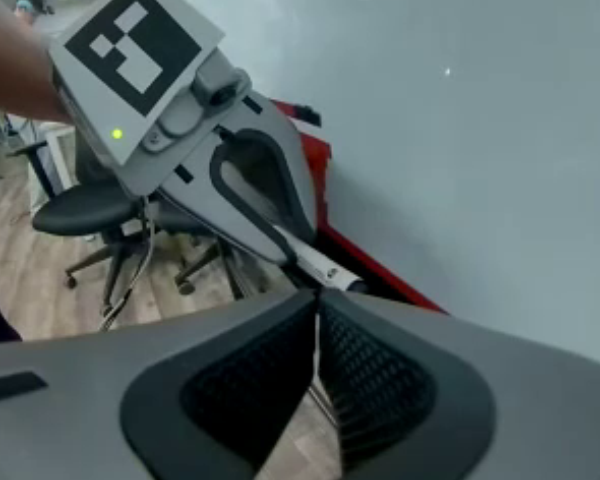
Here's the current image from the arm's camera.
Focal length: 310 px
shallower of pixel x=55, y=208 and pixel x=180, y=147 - Pixel x=180, y=147
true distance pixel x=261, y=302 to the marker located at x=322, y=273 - 9 cm
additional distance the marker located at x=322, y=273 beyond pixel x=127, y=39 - 8 cm
